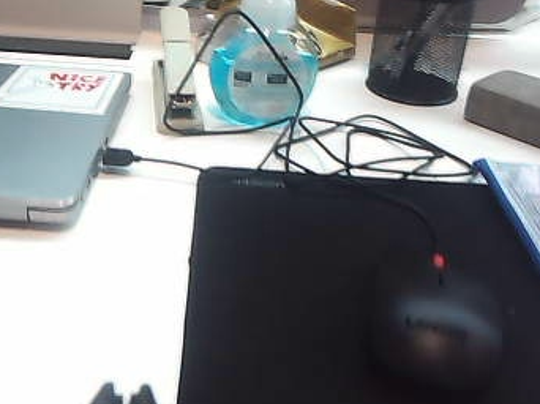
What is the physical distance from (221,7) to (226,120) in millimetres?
289

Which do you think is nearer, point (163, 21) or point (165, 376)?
point (165, 376)

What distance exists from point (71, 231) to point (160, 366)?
0.127m

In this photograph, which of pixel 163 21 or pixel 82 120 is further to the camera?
pixel 163 21

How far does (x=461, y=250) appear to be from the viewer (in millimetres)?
455

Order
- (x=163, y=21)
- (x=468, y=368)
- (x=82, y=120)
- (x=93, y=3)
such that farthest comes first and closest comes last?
(x=93, y=3)
(x=163, y=21)
(x=82, y=120)
(x=468, y=368)

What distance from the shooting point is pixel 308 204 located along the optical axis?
48.6cm

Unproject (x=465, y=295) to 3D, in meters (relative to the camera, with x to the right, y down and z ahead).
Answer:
(0.093, 0.044, 0.364)

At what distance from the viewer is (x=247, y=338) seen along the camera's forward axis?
36.6 cm

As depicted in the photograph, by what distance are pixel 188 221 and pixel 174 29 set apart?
240 mm

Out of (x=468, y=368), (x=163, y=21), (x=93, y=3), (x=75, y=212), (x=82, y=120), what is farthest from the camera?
(x=93, y=3)

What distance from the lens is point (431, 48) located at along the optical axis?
2.101 feet

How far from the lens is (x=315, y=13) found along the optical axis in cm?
71.6

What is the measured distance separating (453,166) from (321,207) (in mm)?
130

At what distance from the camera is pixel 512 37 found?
0.871m

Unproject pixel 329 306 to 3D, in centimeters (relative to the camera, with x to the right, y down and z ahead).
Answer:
(3.1, 5.5, 39.5)

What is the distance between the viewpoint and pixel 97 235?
1.419 feet

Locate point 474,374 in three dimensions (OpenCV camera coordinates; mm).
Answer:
(89, 75, 338)

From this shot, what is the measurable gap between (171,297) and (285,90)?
0.780ft

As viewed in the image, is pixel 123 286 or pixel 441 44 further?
pixel 441 44

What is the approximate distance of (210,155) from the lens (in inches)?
21.22

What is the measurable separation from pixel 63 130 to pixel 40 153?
39mm

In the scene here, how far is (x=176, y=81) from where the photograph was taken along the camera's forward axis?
0.569m
